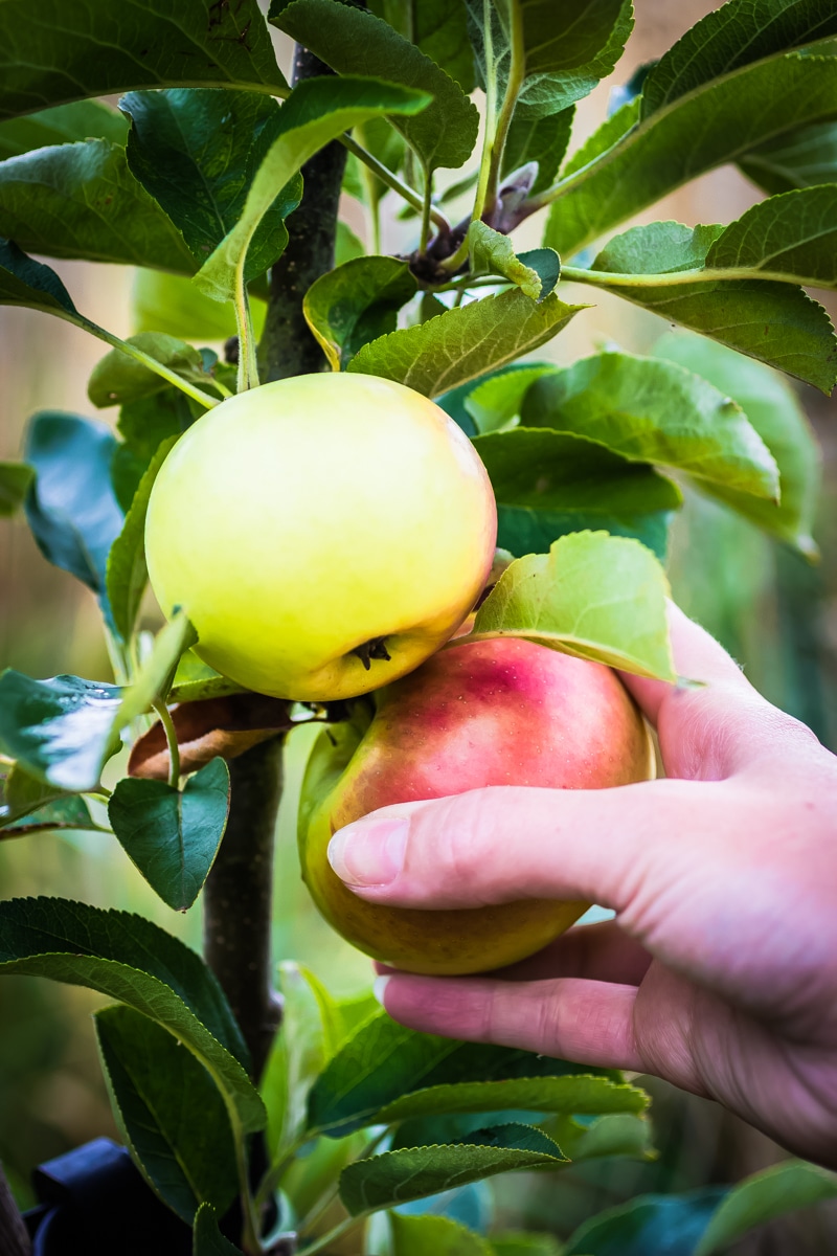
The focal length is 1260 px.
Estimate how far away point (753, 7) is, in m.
0.227
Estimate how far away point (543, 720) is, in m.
0.242
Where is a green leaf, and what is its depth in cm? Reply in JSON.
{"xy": [434, 1078], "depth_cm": 30.4}
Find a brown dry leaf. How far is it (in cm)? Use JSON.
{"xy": [209, 733], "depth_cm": 25.0}
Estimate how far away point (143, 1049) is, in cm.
28.2
